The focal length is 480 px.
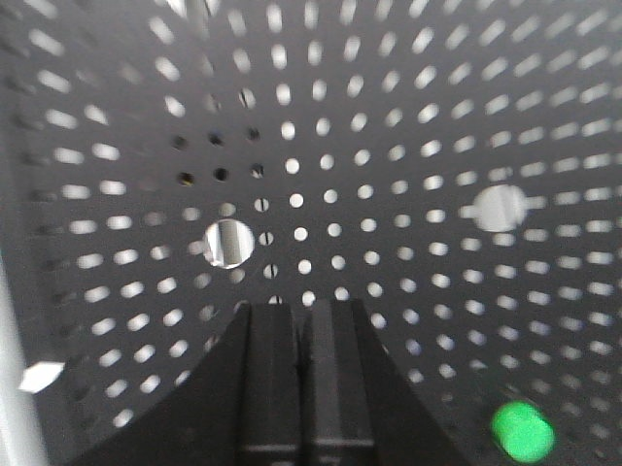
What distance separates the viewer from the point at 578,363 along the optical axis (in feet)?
0.819

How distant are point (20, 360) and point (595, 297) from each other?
28.0 centimetres

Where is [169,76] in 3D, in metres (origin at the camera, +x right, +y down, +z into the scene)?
(-0.056, -0.059, 0.208)

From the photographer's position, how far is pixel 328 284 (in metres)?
0.224

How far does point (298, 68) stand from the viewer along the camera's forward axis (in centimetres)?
21.1

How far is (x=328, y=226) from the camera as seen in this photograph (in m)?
0.223

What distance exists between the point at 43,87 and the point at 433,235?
7.28 inches

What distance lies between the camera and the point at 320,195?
0.221 meters

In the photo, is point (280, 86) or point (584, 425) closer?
point (280, 86)

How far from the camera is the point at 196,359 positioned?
0.222m

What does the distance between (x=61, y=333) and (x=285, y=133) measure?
5.37 inches

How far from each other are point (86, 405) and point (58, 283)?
60 mm

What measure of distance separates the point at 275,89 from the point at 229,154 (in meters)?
0.035

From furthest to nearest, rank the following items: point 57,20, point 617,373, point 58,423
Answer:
point 617,373 → point 58,423 → point 57,20

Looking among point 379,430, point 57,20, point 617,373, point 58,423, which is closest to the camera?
point 379,430

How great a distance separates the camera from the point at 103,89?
0.676 feet

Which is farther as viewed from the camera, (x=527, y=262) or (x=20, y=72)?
(x=527, y=262)

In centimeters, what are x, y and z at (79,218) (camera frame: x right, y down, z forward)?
(-9.7, 0.3, 21.3)

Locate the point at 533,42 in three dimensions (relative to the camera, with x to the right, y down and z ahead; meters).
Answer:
(0.107, -0.078, 0.221)

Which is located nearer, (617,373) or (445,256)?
(445,256)

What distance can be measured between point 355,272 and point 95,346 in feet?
0.408

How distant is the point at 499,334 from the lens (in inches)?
9.46

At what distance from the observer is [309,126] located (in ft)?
0.707
